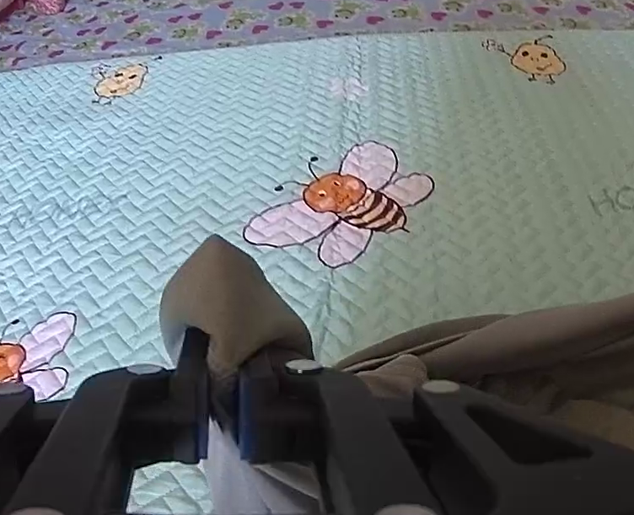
Which is at a greater distance from the camera, the spot at pixel 111,25 or the spot at pixel 266,227? Answer: the spot at pixel 111,25
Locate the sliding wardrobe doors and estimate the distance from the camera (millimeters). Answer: not visible
The spot at pixel 199,301 — depth? No need to be exact. Answer: about 131mm
bee-print quilt visible? Answer: yes
